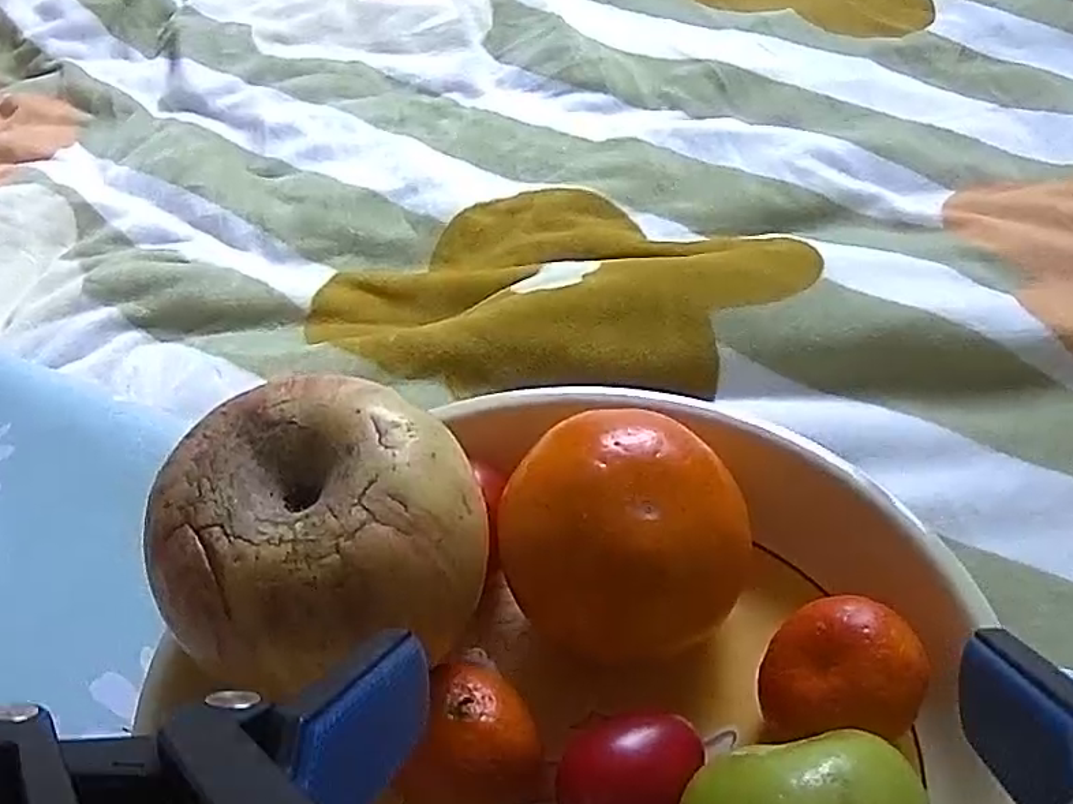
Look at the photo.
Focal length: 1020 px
To swap the big wrinkly apple at 317,527 and the orange at 623,534, which way should someone at the camera slide the big wrinkly apple at 317,527, left or right? Answer: right
Would the big wrinkly apple at 317,527 mostly fit inside a crop of the image's right half? Answer: no
After rotating the image 180 degrees, would the big wrinkly apple at 317,527 be shown higher than the red tomato at 627,778? Answer: no
